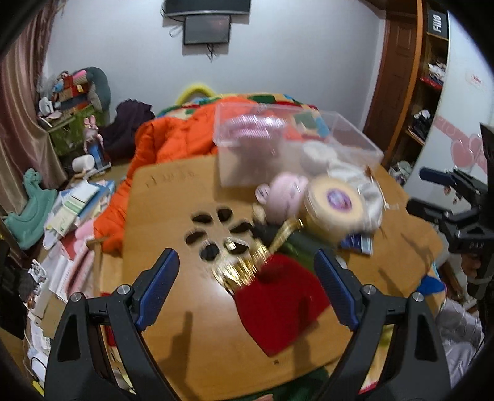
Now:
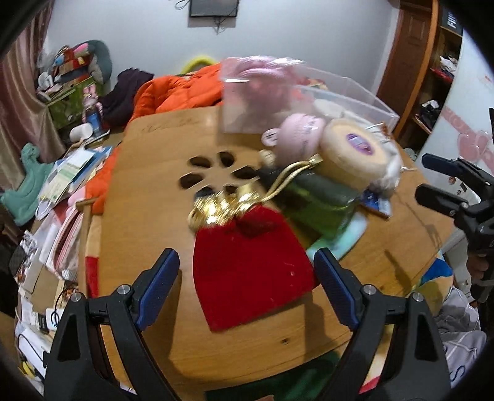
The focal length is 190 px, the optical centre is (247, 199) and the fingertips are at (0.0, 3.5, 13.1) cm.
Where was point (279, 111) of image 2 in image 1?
[270, 164]
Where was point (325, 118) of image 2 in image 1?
[310, 172]
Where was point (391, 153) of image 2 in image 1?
[372, 196]
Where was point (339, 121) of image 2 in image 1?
[321, 180]
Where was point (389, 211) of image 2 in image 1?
[370, 249]
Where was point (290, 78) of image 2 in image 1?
[278, 137]
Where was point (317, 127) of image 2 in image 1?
[301, 189]
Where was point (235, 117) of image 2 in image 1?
[230, 172]
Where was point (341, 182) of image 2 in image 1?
[321, 238]
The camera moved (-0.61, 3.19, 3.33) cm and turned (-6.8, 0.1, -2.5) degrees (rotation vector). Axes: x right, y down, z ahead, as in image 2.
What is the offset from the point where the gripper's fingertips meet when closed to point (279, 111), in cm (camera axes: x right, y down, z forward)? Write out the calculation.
Match in image 1: (270, 164)
Lens distortion: too large to triangulate
Depth ≈ 20.4 cm
Right of the camera ≈ 3.8 cm
Down from the camera ≈ -10.4 cm
Offset = (right, down, depth) − fingertips = (3.8, -10.4, 20.4) − (0.0, 3.5, 13.1) = (3.8, -13.9, 7.3) cm
Would closing now pinch that exact spot? no
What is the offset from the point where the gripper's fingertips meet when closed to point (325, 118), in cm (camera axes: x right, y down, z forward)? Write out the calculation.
Match in image 1: (310, 172)
Lens distortion: too large to triangulate
Depth ≈ 21.2 cm
Right of the camera ≈ 9.9 cm
Down from the camera ≈ -10.3 cm
Offset = (right, down, depth) − fingertips = (9.9, -10.3, 21.2) − (0.0, 3.5, 13.1) = (9.9, -13.8, 8.1) cm
Would closing now pinch that exact spot? no
